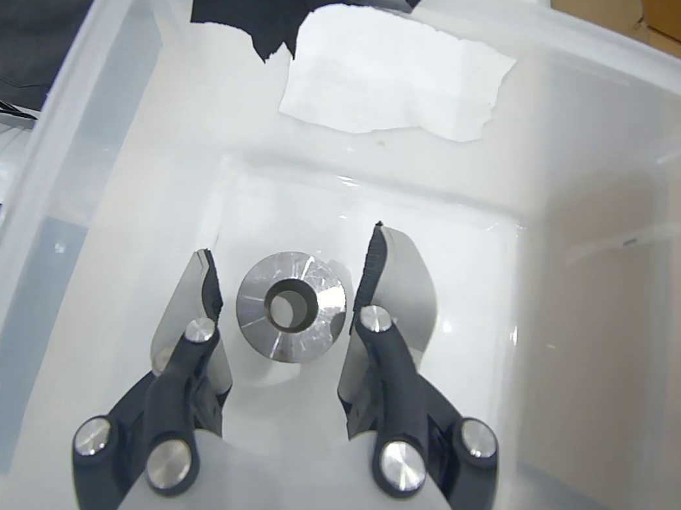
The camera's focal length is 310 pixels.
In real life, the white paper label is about 2.7 inches long.
